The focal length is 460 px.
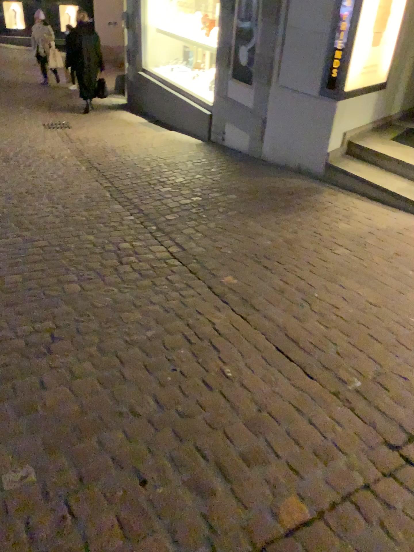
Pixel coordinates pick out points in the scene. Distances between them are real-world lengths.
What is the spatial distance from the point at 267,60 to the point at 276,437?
3.91 metres

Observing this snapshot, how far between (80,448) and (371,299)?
1.69m

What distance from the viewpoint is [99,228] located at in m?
3.30

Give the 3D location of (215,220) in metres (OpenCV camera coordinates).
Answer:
(0.07, -0.38, 3.49)

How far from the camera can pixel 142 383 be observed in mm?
1847

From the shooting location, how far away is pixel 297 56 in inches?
163

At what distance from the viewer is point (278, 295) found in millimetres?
2535

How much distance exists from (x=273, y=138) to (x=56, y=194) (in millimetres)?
2197

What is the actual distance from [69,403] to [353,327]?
138 centimetres

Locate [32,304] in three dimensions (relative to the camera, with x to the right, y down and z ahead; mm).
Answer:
(-887, 173, 2328)

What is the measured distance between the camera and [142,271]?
2729 millimetres

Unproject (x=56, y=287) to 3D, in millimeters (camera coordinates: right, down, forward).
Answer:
(-824, 92, 2504)

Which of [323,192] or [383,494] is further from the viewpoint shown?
[323,192]

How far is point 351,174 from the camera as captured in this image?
3945mm

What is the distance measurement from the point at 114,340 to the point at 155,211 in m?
1.76

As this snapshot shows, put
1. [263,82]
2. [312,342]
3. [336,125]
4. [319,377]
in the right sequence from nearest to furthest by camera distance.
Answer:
[319,377] → [312,342] → [336,125] → [263,82]

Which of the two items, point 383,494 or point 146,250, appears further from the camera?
point 146,250

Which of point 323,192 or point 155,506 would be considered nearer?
point 155,506

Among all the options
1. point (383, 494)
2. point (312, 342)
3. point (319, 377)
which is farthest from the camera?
point (312, 342)

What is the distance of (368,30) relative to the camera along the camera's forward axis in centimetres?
384

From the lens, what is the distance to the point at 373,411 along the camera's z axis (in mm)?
1796

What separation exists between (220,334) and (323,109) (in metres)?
2.68

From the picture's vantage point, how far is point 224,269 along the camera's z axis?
2.80m
